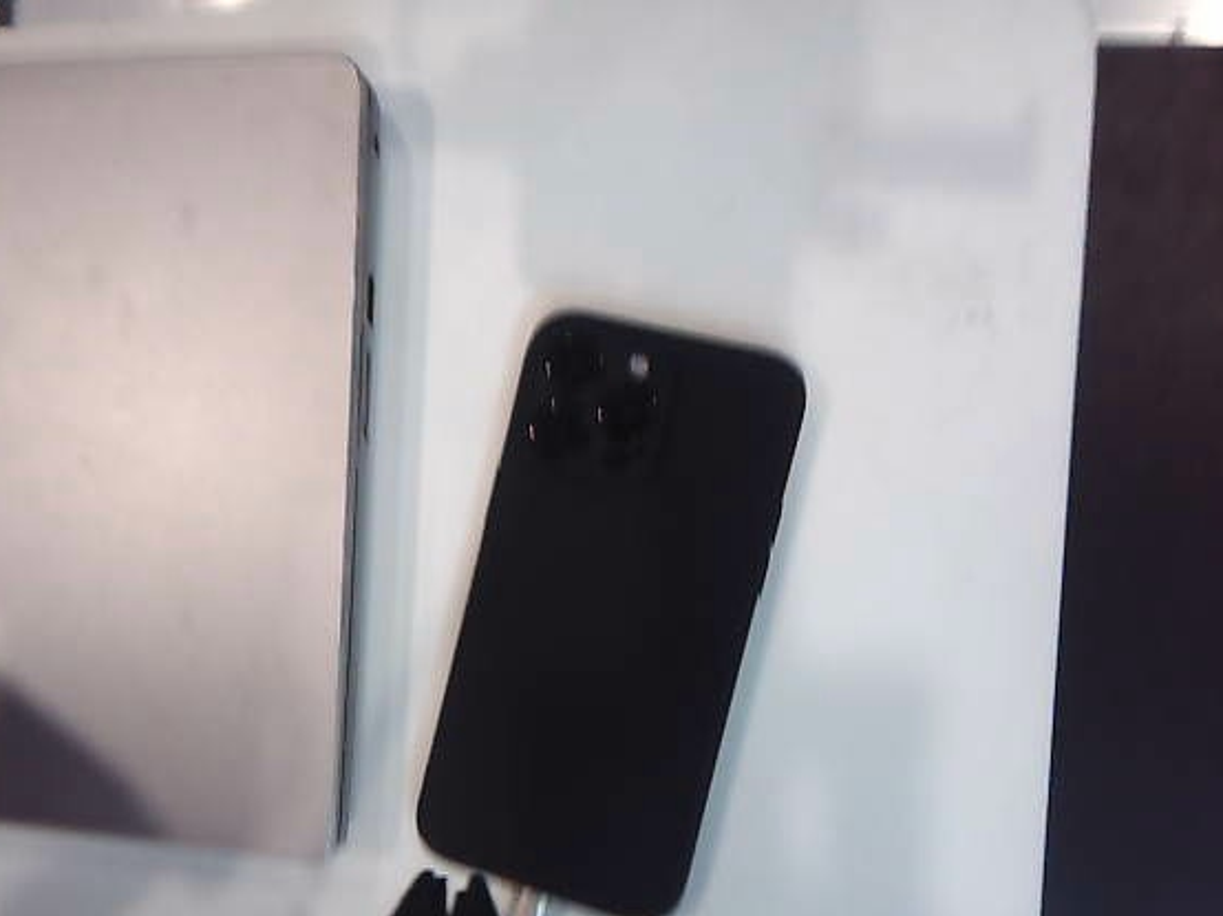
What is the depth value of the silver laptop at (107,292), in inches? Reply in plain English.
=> The camera is separated from the silver laptop at (107,292) by 11.8 inches.
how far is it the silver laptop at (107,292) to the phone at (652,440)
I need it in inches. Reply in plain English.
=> In the real scene, the silver laptop at (107,292) and the phone at (652,440) are separated by 6.6 inches, point to point.
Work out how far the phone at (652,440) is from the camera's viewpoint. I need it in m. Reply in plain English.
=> In camera coordinates, the phone at (652,440) has a depth of 0.281 metres.
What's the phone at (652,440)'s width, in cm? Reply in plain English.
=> A gripper closing on the phone at (652,440) needs an opening of about 7.9 centimetres.
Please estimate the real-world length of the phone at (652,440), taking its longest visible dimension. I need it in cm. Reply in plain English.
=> The longest measurement of the phone at (652,440) is around 16.2 centimetres.
